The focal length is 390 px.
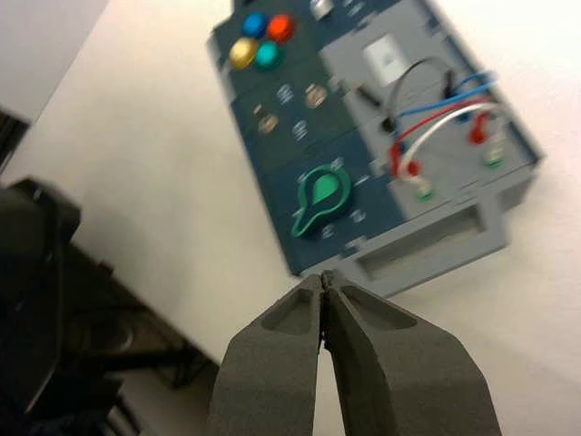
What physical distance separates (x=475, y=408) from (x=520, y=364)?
311mm

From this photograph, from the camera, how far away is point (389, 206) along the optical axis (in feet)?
1.05

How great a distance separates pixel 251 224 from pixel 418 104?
0.23 meters

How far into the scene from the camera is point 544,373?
31.2 cm

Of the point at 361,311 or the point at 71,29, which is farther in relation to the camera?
the point at 71,29

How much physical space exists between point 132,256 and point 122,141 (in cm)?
18.3

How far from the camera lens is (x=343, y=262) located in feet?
1.06

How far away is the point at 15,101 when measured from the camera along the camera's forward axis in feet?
2.15

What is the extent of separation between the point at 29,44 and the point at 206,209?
44.0 cm

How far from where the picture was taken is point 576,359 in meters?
0.30

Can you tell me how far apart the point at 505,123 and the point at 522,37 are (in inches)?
5.77

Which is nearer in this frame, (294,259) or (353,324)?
(353,324)

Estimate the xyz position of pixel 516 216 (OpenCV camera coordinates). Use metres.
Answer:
(0.207, -0.001, 0.348)

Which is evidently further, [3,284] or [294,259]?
[3,284]

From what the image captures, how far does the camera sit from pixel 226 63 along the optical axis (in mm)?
430

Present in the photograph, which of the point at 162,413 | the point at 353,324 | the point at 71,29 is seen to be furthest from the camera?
the point at 71,29

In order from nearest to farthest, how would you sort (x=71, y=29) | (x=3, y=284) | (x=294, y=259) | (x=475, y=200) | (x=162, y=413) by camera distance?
1. (x=475, y=200)
2. (x=294, y=259)
3. (x=3, y=284)
4. (x=162, y=413)
5. (x=71, y=29)

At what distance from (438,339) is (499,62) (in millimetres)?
400

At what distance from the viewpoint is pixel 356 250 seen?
320mm

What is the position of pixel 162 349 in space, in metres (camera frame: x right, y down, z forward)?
(-0.234, 0.240, 0.710)

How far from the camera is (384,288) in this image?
30.5 centimetres

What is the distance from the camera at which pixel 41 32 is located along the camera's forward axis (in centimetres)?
63.4

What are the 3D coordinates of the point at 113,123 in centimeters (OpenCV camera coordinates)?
(-27.4, -14.6, 60.2)
